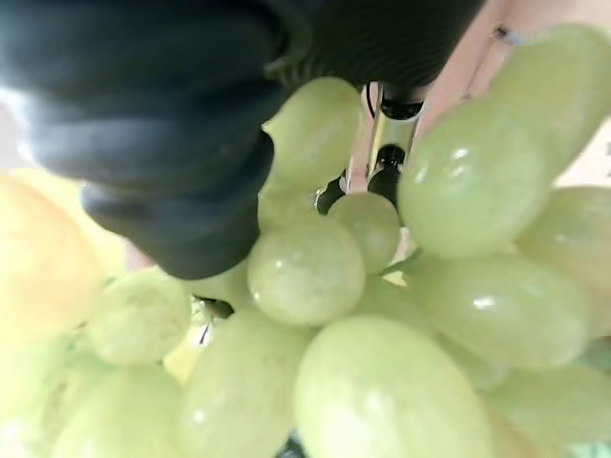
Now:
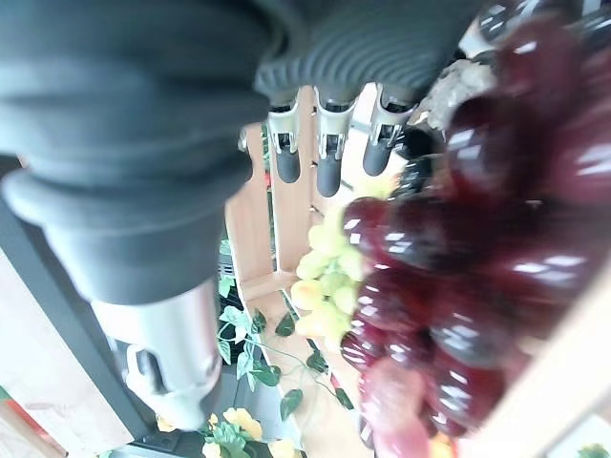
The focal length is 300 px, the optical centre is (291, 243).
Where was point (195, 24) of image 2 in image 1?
on the gripper
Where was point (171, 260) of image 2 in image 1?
moved
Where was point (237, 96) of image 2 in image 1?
on the gripper
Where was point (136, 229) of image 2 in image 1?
moved
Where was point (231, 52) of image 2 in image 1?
on the gripper
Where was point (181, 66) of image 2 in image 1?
on the gripper
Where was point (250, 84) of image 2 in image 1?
on the gripper
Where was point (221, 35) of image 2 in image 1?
on the gripper
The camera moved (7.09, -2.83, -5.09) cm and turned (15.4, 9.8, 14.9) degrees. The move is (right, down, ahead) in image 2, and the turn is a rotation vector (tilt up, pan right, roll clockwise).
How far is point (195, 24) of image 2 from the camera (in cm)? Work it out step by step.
In image 1: it moves with the camera, so can't triangulate
Depth by eye ≈ 4.2 cm
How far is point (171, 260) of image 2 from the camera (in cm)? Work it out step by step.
In image 1: it moved, so can't triangulate
Depth by eye ≈ 6.4 cm
